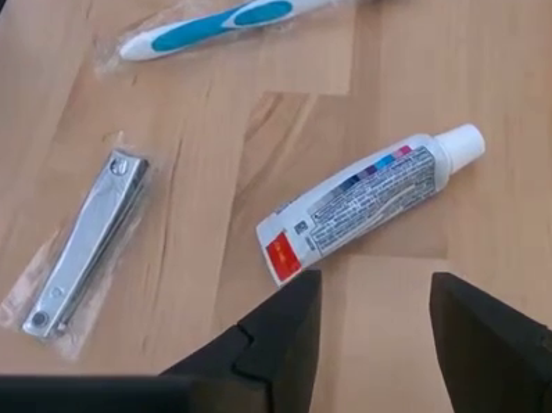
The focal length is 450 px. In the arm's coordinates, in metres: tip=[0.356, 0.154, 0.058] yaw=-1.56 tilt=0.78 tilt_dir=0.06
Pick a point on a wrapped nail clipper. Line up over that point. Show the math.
Wrapped nail clipper: at (85, 241)
Spot straight below the gripper: (380, 332)
Offset right in the picture ≈ -0.118 m
Offset up in the picture ≈ 0.034 m
Picture right, in the arm's axes = (cos(yaw), sin(yaw)) = (cos(-1.56), sin(-1.56)) = (0.011, -1.000)
Picture up, in the arm's axes = (-sin(yaw), cos(yaw)) = (1.000, 0.011)
Move = offset right * picture right + offset up * picture up = -0.118 * (0.011, -1.000) + 0.034 * (1.000, 0.011) = (0.033, 0.118) m
New position = tip + move = (0.356, 0.154) + (0.033, 0.118) = (0.389, 0.272) m
Length of the move = sqrt(0.033^2 + 0.118^2) = 0.123 m
Lined up before moving (within 0.02 m)? 0.123 >= 0.02, so no
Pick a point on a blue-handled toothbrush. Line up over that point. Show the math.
Blue-handled toothbrush: at (255, 14)
Spot straight below the gripper: (380, 332)
Offset right in the picture ≈ -0.058 m
Offset up in the picture ≈ 0.155 m
Picture right, in the arm's axes = (cos(yaw), sin(yaw)) = (cos(-1.56), sin(-1.56)) = (0.011, -1.000)
Picture up, in the arm's axes = (-sin(yaw), cos(yaw)) = (1.000, 0.011)
Move = offset right * picture right + offset up * picture up = -0.058 * (0.011, -1.000) + 0.155 * (1.000, 0.011) = (0.154, 0.060) m
New position = tip + move = (0.356, 0.154) + (0.154, 0.060) = (0.510, 0.214) m
Length of the move = sqrt(0.154^2 + 0.060^2) = 0.165 m
Lined up before moving (within 0.02 m)? 0.165 >= 0.02, so no
